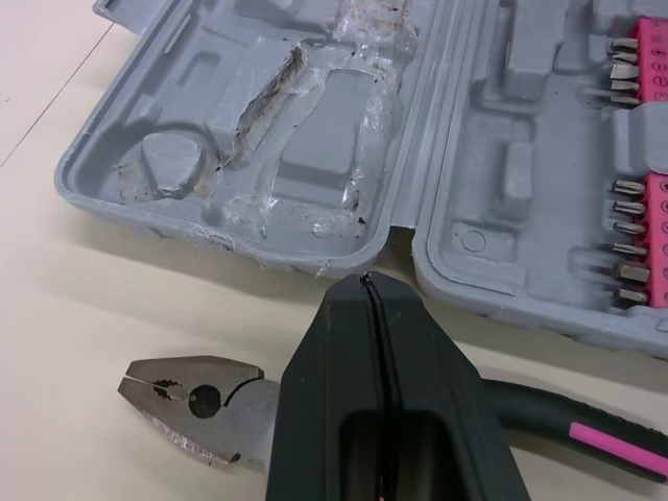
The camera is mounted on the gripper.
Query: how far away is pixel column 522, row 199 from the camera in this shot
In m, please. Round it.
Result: About 0.13 m from the camera.
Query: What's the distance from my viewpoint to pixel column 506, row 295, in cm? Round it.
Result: 12 cm, roughly.
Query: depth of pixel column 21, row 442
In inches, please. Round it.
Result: Estimated at 5 in.
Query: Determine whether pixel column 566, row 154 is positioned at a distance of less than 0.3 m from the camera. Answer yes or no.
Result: yes
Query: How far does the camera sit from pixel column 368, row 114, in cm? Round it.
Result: Somewhere near 16 cm.
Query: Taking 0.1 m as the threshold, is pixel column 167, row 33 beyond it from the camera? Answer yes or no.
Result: yes
